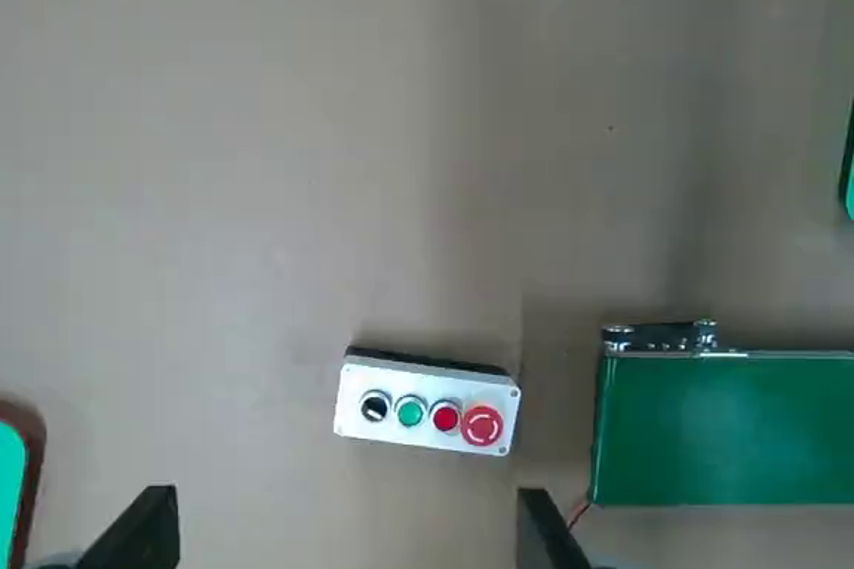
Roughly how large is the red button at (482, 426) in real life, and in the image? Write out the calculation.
Physical size ≈ 3.7 cm
Edges: (482, 406), (482, 446)
Apparent size = 446 - 406 = 40 px
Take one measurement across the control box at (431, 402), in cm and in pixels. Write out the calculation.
Physical size ≈ 16.9 cm
Edges: (338, 390), (515, 414)
Apparent size = √((515 - 338)² + (414 - 390)²) = 179 px
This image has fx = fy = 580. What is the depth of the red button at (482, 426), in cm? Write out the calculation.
Depth = focal length · physical size / apparent size = 580 · 3.7 / 40 = 53.6 cm
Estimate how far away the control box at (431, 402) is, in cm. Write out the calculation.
Depth = focal length · physical size / apparent size = 580 · 16.9 / 179 = 54.8 cm
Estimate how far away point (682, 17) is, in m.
0.543
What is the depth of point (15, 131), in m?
0.553
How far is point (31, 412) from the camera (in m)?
0.605
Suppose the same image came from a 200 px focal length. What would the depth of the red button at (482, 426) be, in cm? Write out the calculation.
Depth = focal length · physical size / apparent size = 200 · 3.7 / 40 = 18.5 cm
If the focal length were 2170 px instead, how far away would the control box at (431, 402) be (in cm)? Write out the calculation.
Depth = focal length · physical size / apparent size = 2170 · 16.9 / 179 = 204.9 cm
